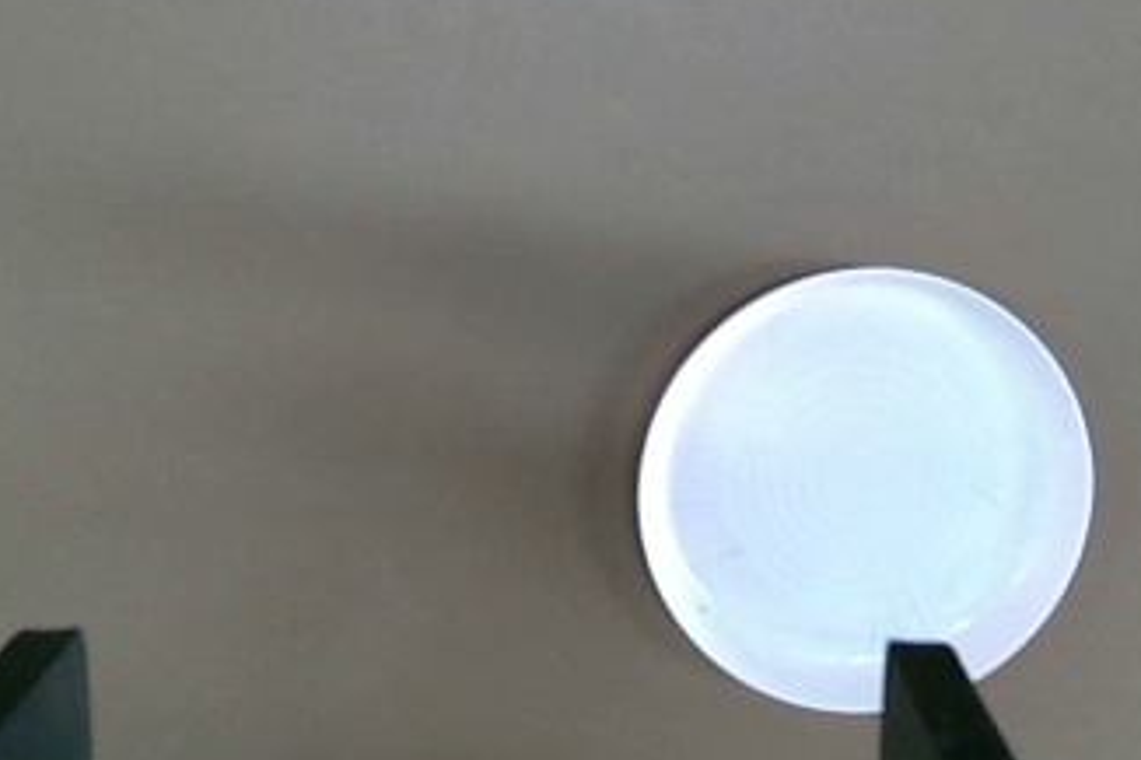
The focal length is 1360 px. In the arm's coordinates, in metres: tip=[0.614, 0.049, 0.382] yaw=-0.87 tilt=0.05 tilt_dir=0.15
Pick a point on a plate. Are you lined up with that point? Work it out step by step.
Plate: pixel (869, 453)
Where the gripper would land: (523, 261)
Offset right in the picture ≈ 0.142 m
Offset up in the picture ≈ -0.082 m
Picture right, in the arm's axes = (cos(yaw), sin(yaw)) = (cos(-0.87), sin(-0.87)) = (0.645, -0.764)
Picture up, in the arm's axes = (-sin(yaw), cos(yaw)) = (0.764, 0.645)
Move = offset right × picture right + offset up × picture up = 0.142 × (0.645, -0.764) + (-0.082) × (0.764, 0.645) = (0.029, -0.161) m
Target = tip + move = (0.614, 0.049) + (0.029, -0.161) = (0.643, -0.112) m
Length of the move = √(0.029² + (-0.161)²) = 0.164 m
Lined up (within 0.02 m)? 0.164 ≥ 0.02, so no
